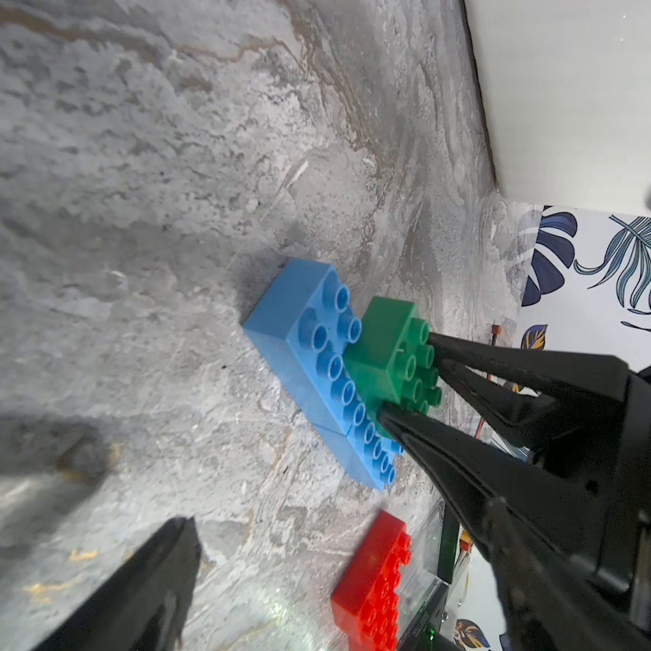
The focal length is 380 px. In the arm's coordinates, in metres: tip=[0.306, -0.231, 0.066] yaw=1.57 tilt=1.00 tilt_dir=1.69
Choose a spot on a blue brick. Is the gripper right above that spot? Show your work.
Blue brick: pixel (302, 326)
Where the gripper would land: (200, 456)
Gap right in the image ≈ 0.031 m
Gap up in the image ≈ 0.036 m
Image right, in the arm's axes = (cos(yaw), sin(yaw)) = (cos(1.57), sin(1.57)) = (0.001, 1.000)
Image up, in the arm's axes = (-sin(yaw), cos(yaw)) = (-1.000, 0.001)
Move = gap right × image right + gap up × image up = 0.031 × (0.001, 1.000) + 0.036 × (-1.000, 0.001) = (-0.036, 0.031) m
New position = tip + move = (0.306, -0.231) + (-0.036, 0.031) = (0.270, -0.200) m
Length of the move = √((-0.036)² + 0.031²) = 0.048 m
Lined up (within 0.02 m)? 0.048 ≥ 0.02, so no
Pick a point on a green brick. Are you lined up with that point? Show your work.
Green brick: pixel (389, 359)
Where the gripper would land: (200, 456)
Gap right in the image ≈ 0.061 m
Gap up in the image ≈ 0.016 m
Image right, in the arm's axes = (cos(yaw), sin(yaw)) = (cos(1.57), sin(1.57)) = (0.001, 1.000)
Image up, in the arm's axes = (-sin(yaw), cos(yaw)) = (-1.000, 0.001)
Move = gap right × image right + gap up × image up = 0.061 × (0.001, 1.000) + 0.016 × (-1.000, 0.001) = (-0.016, 0.061) m
New position = tip + move = (0.306, -0.231) + (-0.016, 0.061) = (0.290, -0.170) m
Length of the move = √((-0.016)² + 0.061²) = 0.063 m
Lined up (within 0.02 m)? 0.063 ≥ 0.02, so no
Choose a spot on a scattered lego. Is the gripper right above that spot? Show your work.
Scattered lego: pixel (362, 599)
Where the gripper would land: (200, 456)
Gap right in the image ≈ 0.076 m
Gap up in the image ≈ -0.142 m
Image right, in the arm's axes = (cos(yaw), sin(yaw)) = (cos(1.57), sin(1.57)) = (0.001, 1.000)
Image up, in the arm's axes = (-sin(yaw), cos(yaw)) = (-1.000, 0.001)
Move = gap right × image right + gap up × image up = 0.076 × (0.001, 1.000) + (-0.142) × (-1.000, 0.001) = (0.142, 0.076) m
New position = tip + move = (0.306, -0.231) + (0.142, 0.076) = (0.448, -0.155) m
Length of the move = √(0.142² + 0.076²) = 0.161 m
Lined up (within 0.02 m)? 0.161 ≥ 0.02, so no
